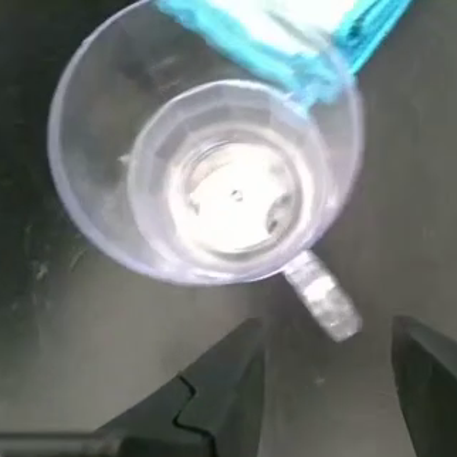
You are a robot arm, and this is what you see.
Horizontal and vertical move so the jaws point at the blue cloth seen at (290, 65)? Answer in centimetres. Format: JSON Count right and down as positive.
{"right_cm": -1.0, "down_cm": -6.6}

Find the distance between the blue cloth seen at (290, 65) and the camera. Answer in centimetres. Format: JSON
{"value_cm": 18.5}

